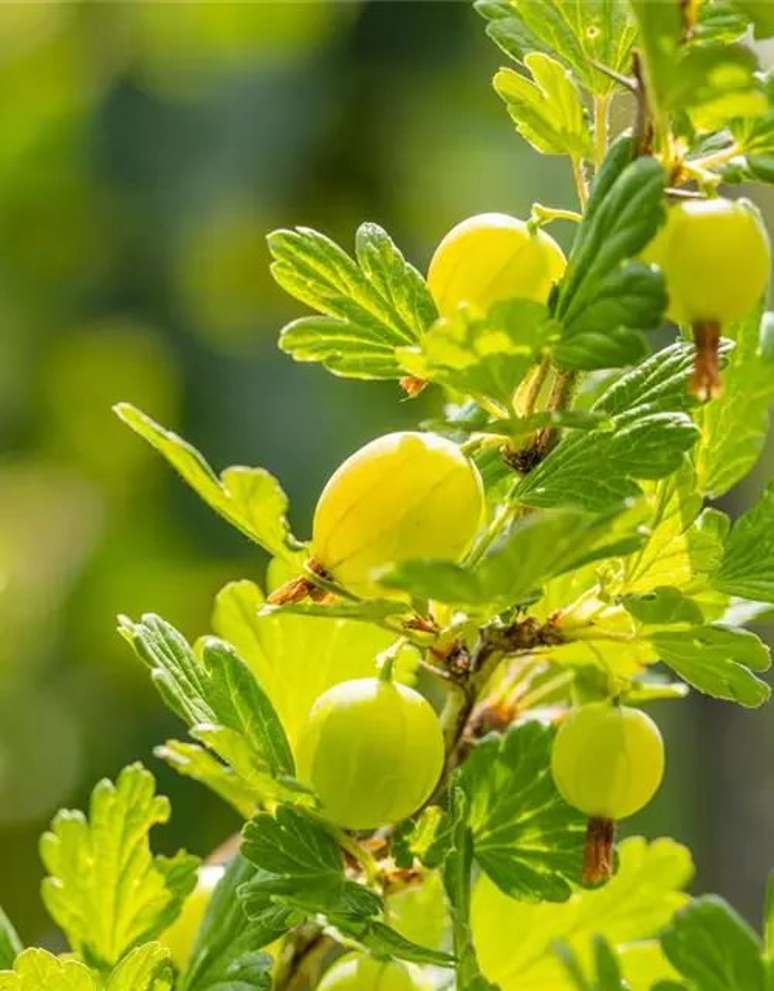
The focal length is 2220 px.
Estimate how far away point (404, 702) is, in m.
0.240
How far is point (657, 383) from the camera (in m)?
0.241
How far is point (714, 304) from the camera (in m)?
0.228
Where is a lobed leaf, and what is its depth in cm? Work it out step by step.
Pixel: (516, 559)
Endpoints: (386, 584), (637, 528)
Size in pixels = sqrt((637 - 386)^2 + (584 - 528)^2) = 257 px
True size ≈ 2.5 cm
Distance = focal length * true size / size in pixels = 2220 * 2.5 / 257 = 21.6 cm
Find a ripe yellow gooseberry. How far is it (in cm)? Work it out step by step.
Pixel: (397, 508)
Endpoints: (315, 556), (472, 463)
Size in pixels = sqrt((472 - 315)^2 + (556 - 463)^2) = 182 px
True size ≈ 1.9 cm
Distance = focal length * true size / size in pixels = 2220 * 1.9 / 182 = 23.2 cm
